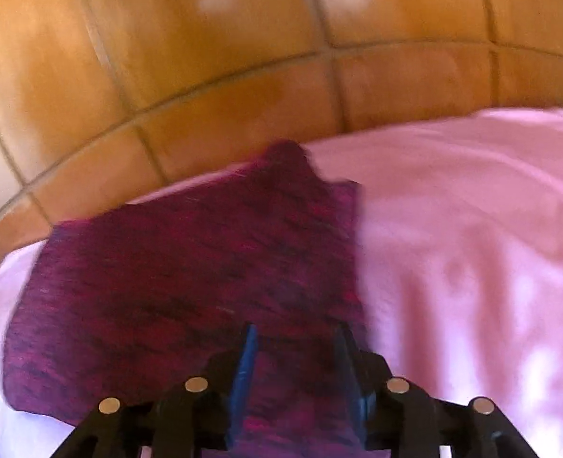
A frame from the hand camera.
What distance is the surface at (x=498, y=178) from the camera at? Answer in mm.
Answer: Approximately 291mm.
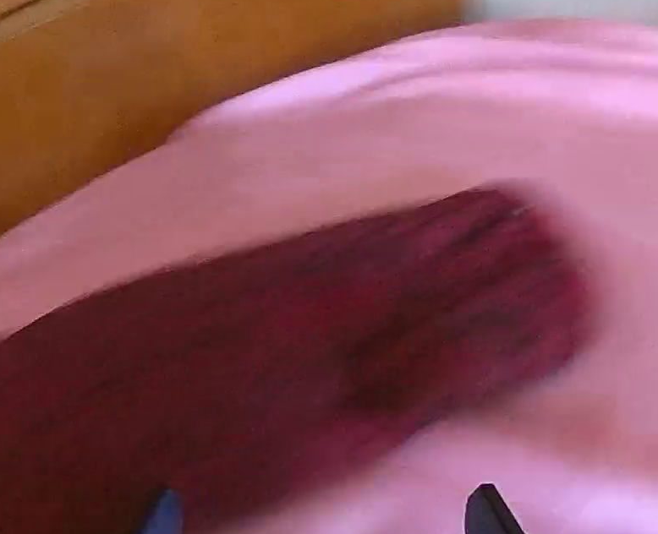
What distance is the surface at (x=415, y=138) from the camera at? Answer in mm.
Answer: Approximately 290mm.
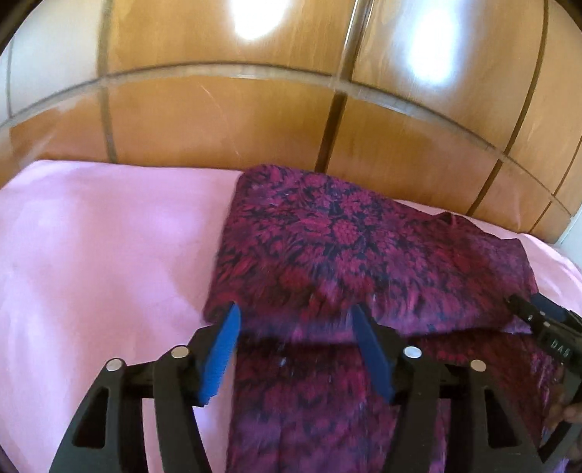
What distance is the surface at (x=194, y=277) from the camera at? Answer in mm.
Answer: Approximately 209mm.
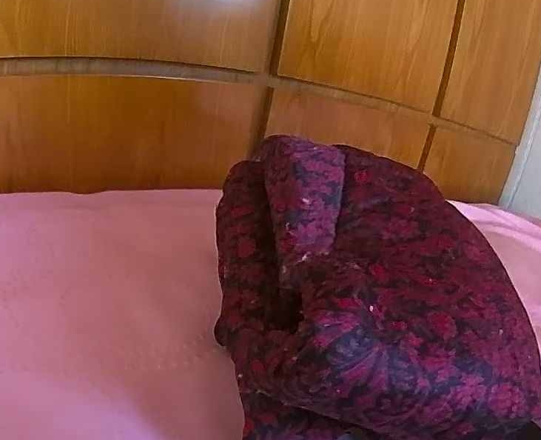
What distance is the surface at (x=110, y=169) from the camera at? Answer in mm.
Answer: Approximately 586mm.
